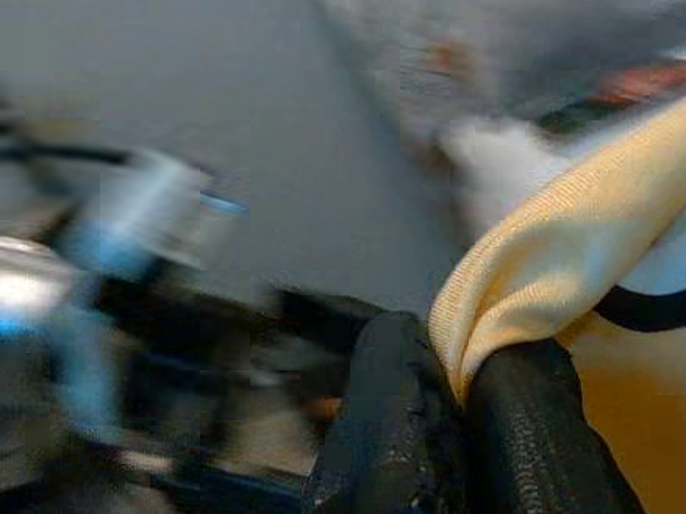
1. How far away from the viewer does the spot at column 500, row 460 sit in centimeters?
approximately 6.4cm
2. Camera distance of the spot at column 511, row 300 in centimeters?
approximately 8.1cm
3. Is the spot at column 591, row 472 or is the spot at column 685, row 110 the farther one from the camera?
the spot at column 685, row 110
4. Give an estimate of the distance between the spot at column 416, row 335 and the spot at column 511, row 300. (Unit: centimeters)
approximately 1.3cm
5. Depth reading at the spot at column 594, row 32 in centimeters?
approximately 84.2cm
